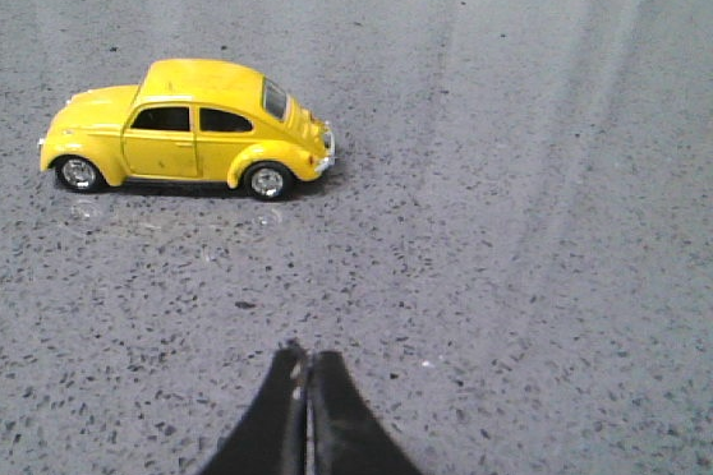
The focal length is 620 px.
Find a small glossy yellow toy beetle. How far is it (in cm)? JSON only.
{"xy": [203, 120], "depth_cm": 22.0}
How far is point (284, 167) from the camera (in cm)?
22.7
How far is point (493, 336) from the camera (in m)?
0.185
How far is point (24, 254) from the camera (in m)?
0.205
